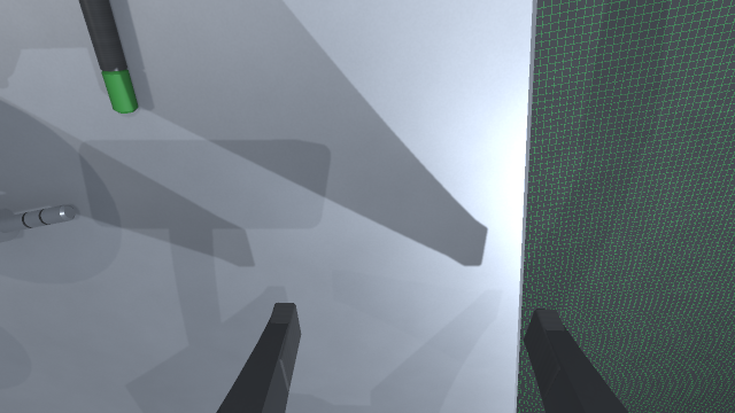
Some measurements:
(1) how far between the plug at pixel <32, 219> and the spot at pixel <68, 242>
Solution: Roughly 2.1 cm.
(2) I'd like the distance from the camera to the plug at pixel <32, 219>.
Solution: Roughly 14.3 cm.
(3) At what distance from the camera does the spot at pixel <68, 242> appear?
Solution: Roughly 16.1 cm.
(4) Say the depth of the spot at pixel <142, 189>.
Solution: Roughly 14.5 cm.
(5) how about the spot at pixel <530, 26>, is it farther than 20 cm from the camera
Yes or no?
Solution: No.
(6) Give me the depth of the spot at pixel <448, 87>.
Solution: Roughly 12.1 cm.
